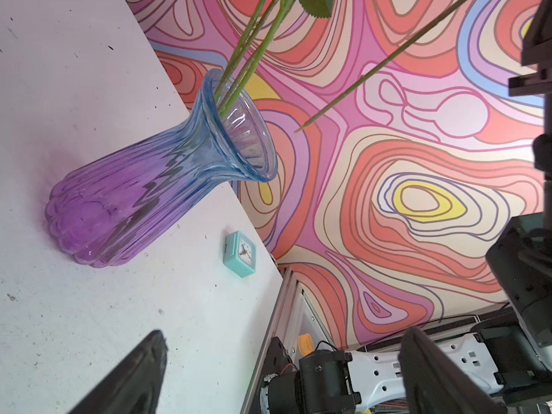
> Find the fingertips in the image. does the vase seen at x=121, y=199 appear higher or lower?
Higher
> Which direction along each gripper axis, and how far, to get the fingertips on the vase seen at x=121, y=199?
Left: 14.2 cm, down: 3.5 cm, forward: 16.1 cm
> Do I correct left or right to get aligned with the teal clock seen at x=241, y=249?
Left
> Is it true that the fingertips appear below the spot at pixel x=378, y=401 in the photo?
No
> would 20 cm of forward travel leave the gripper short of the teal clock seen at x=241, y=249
Yes
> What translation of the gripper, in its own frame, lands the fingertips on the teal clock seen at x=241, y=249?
Left: 6.9 cm, down: 24.0 cm, forward: 35.3 cm
